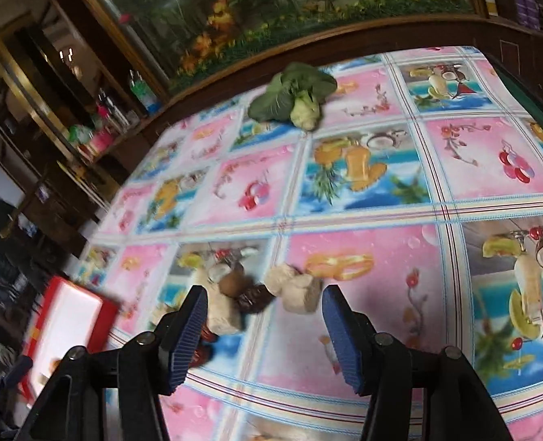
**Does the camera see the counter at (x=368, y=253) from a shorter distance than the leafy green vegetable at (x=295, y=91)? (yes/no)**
Yes

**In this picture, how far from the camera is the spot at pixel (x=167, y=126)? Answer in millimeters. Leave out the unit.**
1343

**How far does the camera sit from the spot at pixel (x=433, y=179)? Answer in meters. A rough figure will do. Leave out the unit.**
0.18

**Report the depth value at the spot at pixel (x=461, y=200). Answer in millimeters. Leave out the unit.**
159

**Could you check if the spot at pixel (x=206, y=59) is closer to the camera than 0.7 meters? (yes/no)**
No

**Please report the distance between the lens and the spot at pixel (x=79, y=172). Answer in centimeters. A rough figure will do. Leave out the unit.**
164

